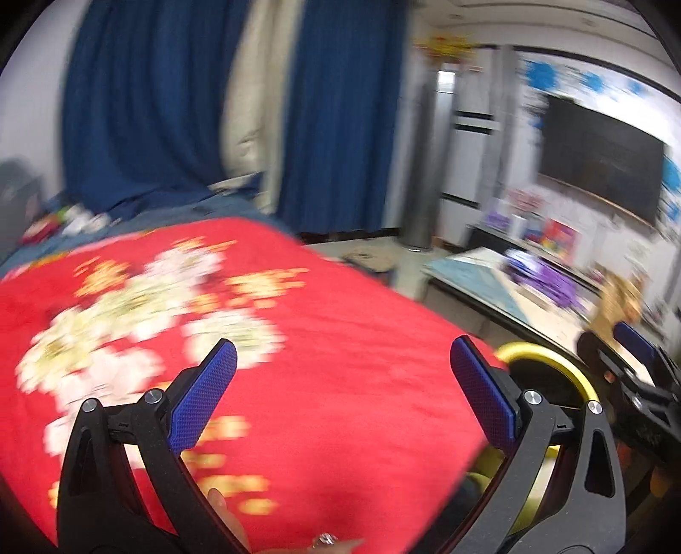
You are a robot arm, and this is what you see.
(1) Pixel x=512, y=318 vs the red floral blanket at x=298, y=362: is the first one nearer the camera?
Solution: No
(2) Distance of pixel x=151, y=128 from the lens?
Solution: 108.0cm
